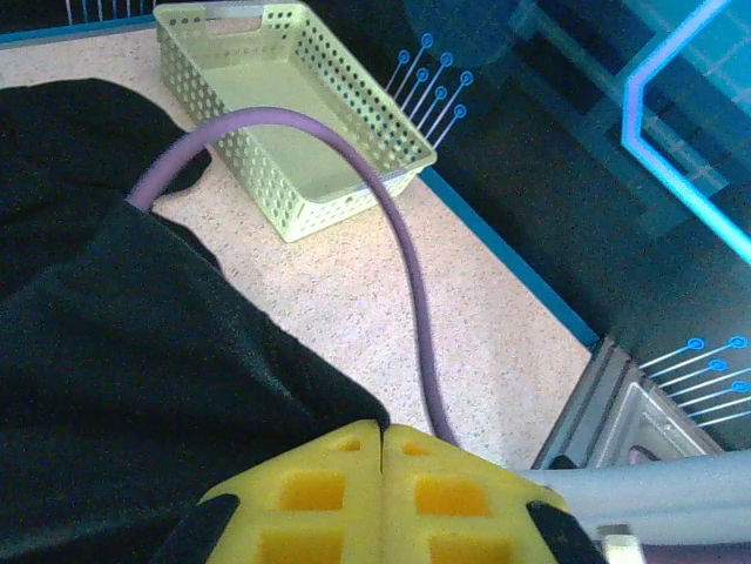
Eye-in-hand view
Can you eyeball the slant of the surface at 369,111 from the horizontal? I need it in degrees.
85
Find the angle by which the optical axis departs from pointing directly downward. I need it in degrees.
40
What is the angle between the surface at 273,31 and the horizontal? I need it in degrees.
87
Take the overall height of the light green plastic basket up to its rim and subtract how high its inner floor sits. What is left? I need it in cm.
7.8
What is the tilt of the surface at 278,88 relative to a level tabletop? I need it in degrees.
1
